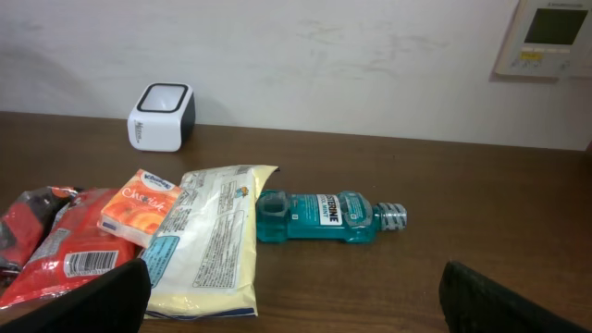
<question>Grasp planning: width of the orange-and-white packet at [136, 209] (centimeters)? A rough figure will do. Digits only.</question>
<answer>5</answer>
<question>The barcode at [85, 264] — depth (centimeters)? A rough figure will do. Digits only.</question>
<answer>26</answer>
<question>Estimate how far from the lens the bottle at [326, 216] is. Measure in centimeters. A rough figure will do. Digits only.</question>
<answer>33</answer>
